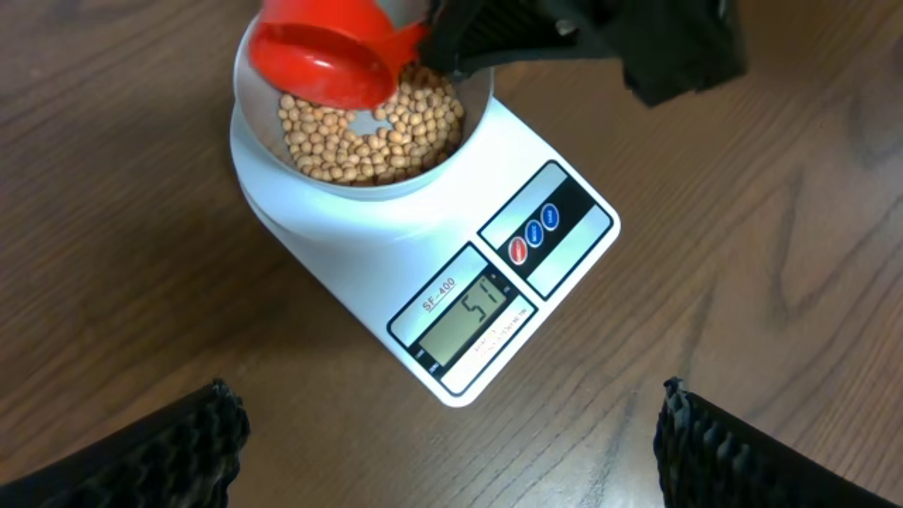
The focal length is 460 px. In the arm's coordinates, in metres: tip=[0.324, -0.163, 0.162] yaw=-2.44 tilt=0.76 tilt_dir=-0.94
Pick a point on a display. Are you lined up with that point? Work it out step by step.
Display: at (471, 311)
Where the gripper would land if lowered straight down: (432, 402)
Error right in the image ~ 0.021 m
Error up in the image ~ 0.049 m
Image right, in the arm's axes = (cos(yaw), sin(yaw)) = (cos(-2.44), sin(-2.44)) = (-0.764, -0.645)
Image up, in the arm's axes = (-sin(yaw), cos(yaw)) = (0.645, -0.764)
Move = error right * image right + error up * image up = 0.021 * (-0.764, -0.645) + 0.049 * (0.645, -0.764) = (0.016, -0.051) m
New position = tip + move = (0.324, -0.163) + (0.016, -0.051) = (0.340, -0.214) m
Length of the move = sqrt(0.016**2 + (-0.051)**2) = 0.053 m
Lined up (within 0.02 m)? 0.053 >= 0.02, so no
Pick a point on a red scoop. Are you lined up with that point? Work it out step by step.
Red scoop: at (330, 51)
Where the gripper would land if lowered straight down: (432, 402)
Error right in the image ~ -0.050 m
Error up in the image ~ 0.147 m
Image right, in the arm's axes = (cos(yaw), sin(yaw)) = (cos(-2.44), sin(-2.44)) = (-0.764, -0.645)
Image up, in the arm's axes = (-sin(yaw), cos(yaw)) = (0.645, -0.764)
Move = error right * image right + error up * image up = -0.050 * (-0.764, -0.645) + 0.147 * (0.645, -0.764) = (0.133, -0.080) m
New position = tip + move = (0.324, -0.163) + (0.133, -0.080) = (0.457, -0.243) m
Length of the move = sqrt(0.133**2 + (-0.080)**2) = 0.155 m
Lined up (within 0.02 m)? 0.155 >= 0.02, so no
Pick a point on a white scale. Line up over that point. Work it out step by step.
White scale: at (453, 261)
Where the gripper would land if lowered straight down: (432, 402)
Error right in the image ~ 0.009 m
Error up in the image ~ 0.076 m
Image right, in the arm's axes = (cos(yaw), sin(yaw)) = (cos(-2.44), sin(-2.44)) = (-0.764, -0.645)
Image up, in the arm's axes = (-sin(yaw), cos(yaw)) = (0.645, -0.764)
Move = error right * image right + error up * image up = 0.009 * (-0.764, -0.645) + 0.076 * (0.645, -0.764) = (0.042, -0.064) m
New position = tip + move = (0.324, -0.163) + (0.042, -0.064) = (0.366, -0.227) m
Length of the move = sqrt(0.042**2 + (-0.064)**2) = 0.077 m
Already lined up (within 0.02 m)? 0.077 >= 0.02, so no
